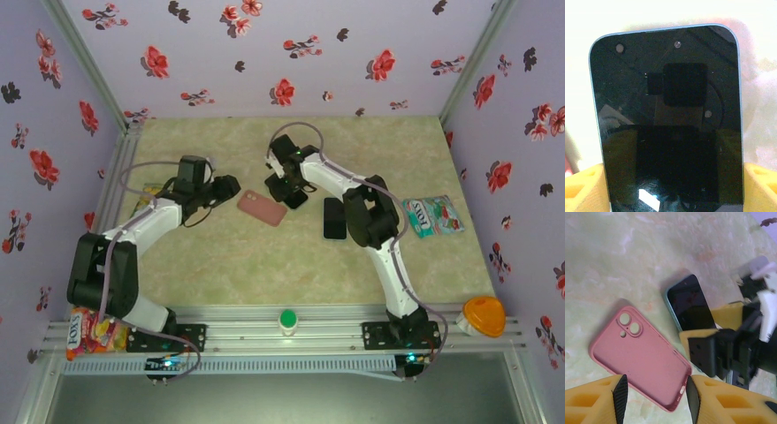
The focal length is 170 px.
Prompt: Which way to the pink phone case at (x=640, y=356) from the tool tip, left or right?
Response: left

